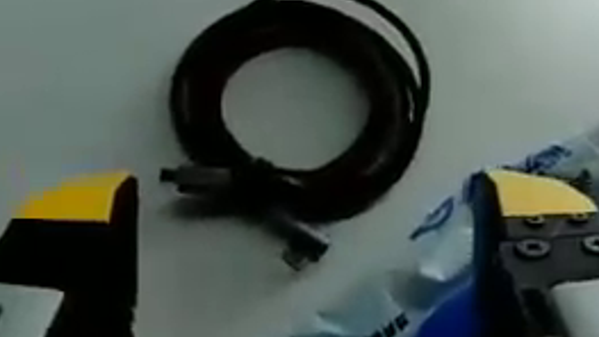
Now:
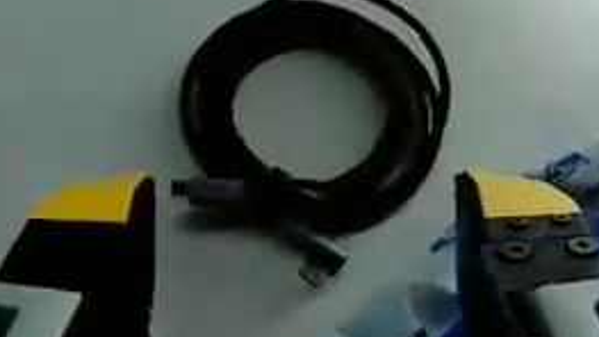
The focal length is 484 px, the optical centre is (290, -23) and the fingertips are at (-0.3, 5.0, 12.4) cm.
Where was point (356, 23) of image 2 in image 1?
[342, 22]
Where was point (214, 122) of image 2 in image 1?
[203, 115]
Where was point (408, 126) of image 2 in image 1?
[390, 120]
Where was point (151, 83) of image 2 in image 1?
[142, 80]
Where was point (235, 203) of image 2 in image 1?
[222, 189]
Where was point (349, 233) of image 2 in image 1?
[332, 221]
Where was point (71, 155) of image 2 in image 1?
[62, 153]
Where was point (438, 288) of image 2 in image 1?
[422, 275]
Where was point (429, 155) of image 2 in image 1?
[410, 147]
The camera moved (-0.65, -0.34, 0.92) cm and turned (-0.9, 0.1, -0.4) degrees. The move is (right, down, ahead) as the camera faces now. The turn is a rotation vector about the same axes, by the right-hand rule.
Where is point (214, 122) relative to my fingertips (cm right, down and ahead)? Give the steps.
In image 1: (203, 115)
Lens distortion: small
Without the rotation = (203, 115) rotated by (0.9, -0.1, 0.4) degrees = (202, 106)
Shift in y = 106 − 122 = -16 px
Pixels from centre = 106 − (-23) = 129 px
Depth = (focal length × move down − pixels from centre × move ahead) ÷ shift = (484 × (-0.34) − 129 × 0.92) ÷ (-16) = (-164.56 − 118.68) ÷ (-16) = -283.24 ÷ (-16) = 17.7 cm
Right of the camera ≈ -2.9 cm
Down from the camera ≈ 5.6 cm
From the fingertips = (right, down, depth) − fingertips = (-2.9, 5.6, 17.7) − (-0.3, 5.0, 12.4) = (-2.6, 0.6, 5.3) cm
Would the fingertips close on that exact spot? no
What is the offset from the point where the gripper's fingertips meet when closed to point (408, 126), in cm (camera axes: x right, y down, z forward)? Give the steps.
In image 1: (390, 120)
Lens distortion: too large to triangulate
Depth by eye ≈ 17.9 cm
Right of the camera ≈ 4.6 cm
Down from the camera ≈ 5.8 cm
From the fingertips = (right, down, depth) − fingertips = (4.6, 5.8, 17.9) − (-0.3, 5.0, 12.4) = (4.9, 0.8, 5.5) cm
Would the fingertips close on that exact spot? no
